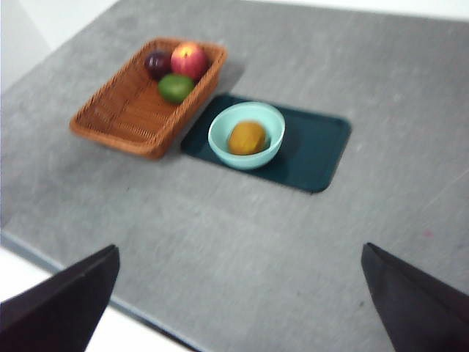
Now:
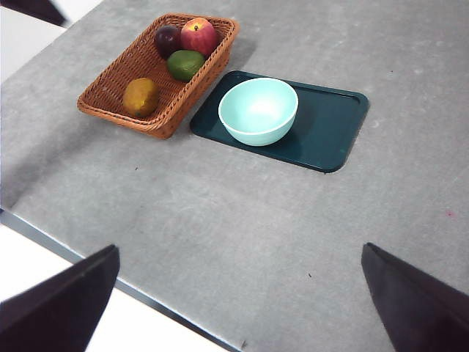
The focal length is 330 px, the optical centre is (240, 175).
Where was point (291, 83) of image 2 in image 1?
[278, 106]
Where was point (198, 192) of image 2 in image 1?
[189, 212]
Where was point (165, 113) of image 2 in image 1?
[157, 136]
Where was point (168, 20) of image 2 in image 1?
[158, 44]
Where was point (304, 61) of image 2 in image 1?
[290, 86]
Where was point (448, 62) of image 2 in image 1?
[424, 89]
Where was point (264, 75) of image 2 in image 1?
[252, 99]
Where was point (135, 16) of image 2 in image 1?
[126, 36]
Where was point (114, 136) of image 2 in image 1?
[106, 157]
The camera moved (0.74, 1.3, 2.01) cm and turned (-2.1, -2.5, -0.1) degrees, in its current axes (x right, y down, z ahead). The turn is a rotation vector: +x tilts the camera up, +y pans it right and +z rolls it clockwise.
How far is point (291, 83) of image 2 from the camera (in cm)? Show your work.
Same point in image 1: (278, 106)
Lens distortion: small
Corrected for the turn = (278, 106) rotated by (2.1, 2.5, 0.1) degrees = (293, 93)
Shift in y = 93 - 83 = 10 px
Pixels from centre = 93 - 175 = -82 px
Depth = (focal length * move down - pixels from centre * move ahead) / shift = (330 * 1.3 - (-82) * 2.01) / 10 = (429 - (-164.82)) / 10 = 593.82 / 10 = 59.4 cm
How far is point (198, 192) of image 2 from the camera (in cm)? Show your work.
Same point in image 1: (189, 212)
Lens distortion: small
Corrected for the turn = (189, 212) rotated by (2.1, 2.5, 0.1) degrees = (204, 200)
Shift in y = 200 - 192 = 8 px, too small to triangulate
Depth ~ 49.3 cm
